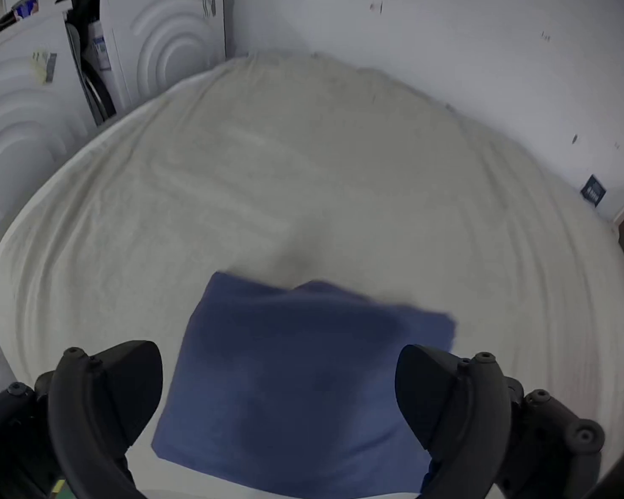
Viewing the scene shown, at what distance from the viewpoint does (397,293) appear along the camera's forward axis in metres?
0.249

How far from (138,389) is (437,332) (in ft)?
0.793

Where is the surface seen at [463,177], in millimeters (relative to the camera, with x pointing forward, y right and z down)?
(391, 293, -128)

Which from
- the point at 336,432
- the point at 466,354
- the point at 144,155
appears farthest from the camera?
the point at 144,155

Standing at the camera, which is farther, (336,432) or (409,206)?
(409,206)

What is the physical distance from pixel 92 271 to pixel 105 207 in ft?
0.321

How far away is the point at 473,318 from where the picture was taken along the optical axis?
24.4 centimetres

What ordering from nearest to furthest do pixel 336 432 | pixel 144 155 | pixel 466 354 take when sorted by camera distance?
pixel 336 432 → pixel 466 354 → pixel 144 155

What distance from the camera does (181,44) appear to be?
537 millimetres

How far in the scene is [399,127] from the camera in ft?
1.478

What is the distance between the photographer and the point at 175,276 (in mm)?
217

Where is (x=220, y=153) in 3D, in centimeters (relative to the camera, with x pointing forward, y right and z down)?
(31.9, -13.3, -14.2)

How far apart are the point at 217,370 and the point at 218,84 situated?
1.963ft

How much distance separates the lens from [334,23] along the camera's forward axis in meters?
0.657

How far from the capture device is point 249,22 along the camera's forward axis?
0.722 m

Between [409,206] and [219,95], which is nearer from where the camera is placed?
[409,206]

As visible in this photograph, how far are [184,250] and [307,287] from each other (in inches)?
5.31

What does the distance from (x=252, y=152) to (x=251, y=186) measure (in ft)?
0.244

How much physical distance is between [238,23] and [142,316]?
1.236 m

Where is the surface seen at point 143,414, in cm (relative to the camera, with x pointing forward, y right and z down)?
(6.2, -6.1, 6.6)

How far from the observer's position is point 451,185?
1.203 feet

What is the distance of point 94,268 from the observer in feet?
0.649

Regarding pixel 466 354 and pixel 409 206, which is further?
pixel 409 206
